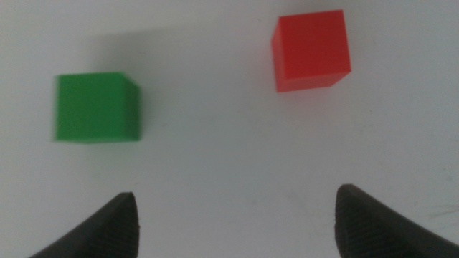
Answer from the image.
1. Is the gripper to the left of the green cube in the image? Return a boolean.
False
